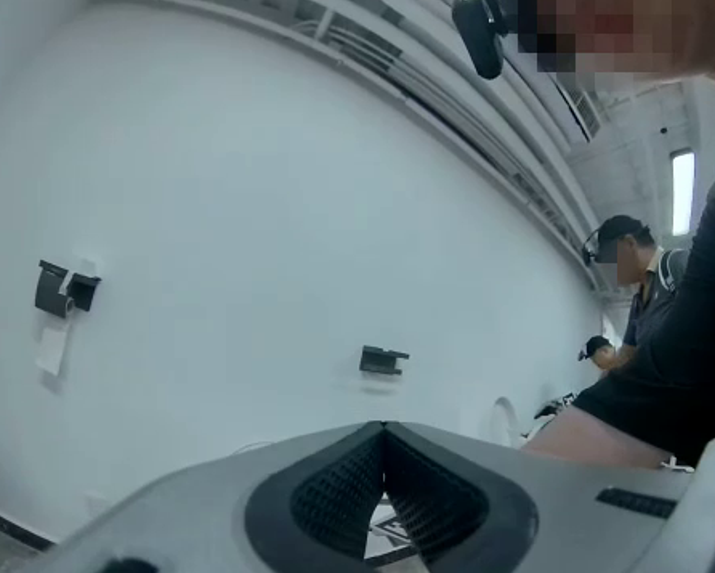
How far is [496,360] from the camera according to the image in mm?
1309

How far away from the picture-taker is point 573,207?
1.59 m

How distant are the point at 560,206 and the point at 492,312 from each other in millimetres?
1213

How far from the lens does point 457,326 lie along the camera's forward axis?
1.20 metres

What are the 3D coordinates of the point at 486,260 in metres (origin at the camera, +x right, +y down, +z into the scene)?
(0.811, -0.172, 1.406)

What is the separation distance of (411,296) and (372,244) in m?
0.29

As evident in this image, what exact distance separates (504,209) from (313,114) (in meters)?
1.49

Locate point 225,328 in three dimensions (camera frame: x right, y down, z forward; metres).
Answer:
(-0.430, 0.130, 0.735)

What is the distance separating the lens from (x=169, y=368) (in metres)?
0.63

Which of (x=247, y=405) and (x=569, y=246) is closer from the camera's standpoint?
(x=247, y=405)

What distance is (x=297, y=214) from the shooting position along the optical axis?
2.987 feet

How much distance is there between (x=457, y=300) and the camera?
1221mm

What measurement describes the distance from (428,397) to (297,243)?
89.2 centimetres

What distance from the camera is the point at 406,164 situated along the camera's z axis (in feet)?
4.02

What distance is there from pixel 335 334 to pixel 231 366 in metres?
0.38

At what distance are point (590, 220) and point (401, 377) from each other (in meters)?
2.23

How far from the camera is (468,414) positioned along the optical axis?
1137 millimetres

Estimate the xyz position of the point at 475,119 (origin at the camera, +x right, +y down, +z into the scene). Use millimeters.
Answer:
(736, -1101, 1308)

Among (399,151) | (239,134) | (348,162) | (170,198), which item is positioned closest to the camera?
(170,198)

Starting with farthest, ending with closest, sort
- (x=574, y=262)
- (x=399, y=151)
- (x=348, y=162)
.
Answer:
(x=574, y=262), (x=399, y=151), (x=348, y=162)

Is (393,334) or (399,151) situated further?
(399,151)

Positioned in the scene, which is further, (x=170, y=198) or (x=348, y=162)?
(x=348, y=162)

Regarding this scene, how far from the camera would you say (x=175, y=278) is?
2.259 ft
